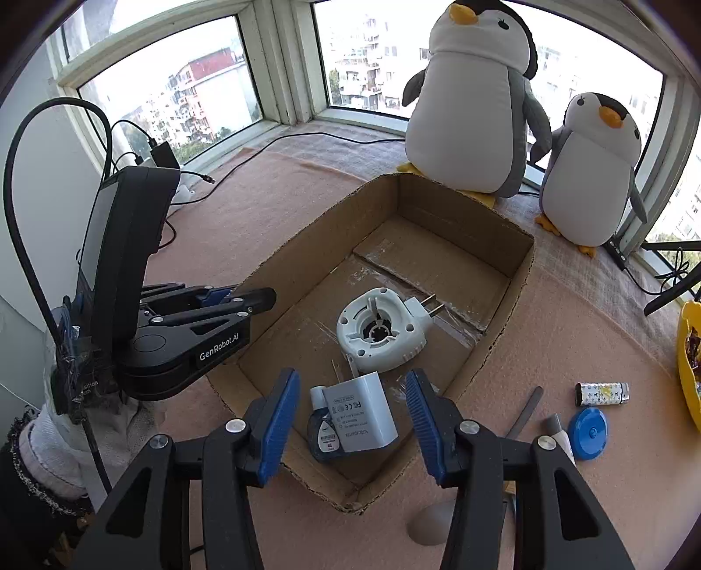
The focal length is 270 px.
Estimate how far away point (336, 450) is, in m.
0.162
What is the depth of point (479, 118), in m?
0.235
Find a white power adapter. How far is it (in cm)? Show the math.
Position in the image: (380, 331)
Endpoints: (372, 290), (409, 359)
Apparent size = √((409 − 372)² + (359 − 290)²) = 78 px
Real size ≈ 5.6 cm
Depth = focal length × real size / apparent size = 270 × 5.6 / 78 = 19.4 cm
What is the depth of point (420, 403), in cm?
8.8
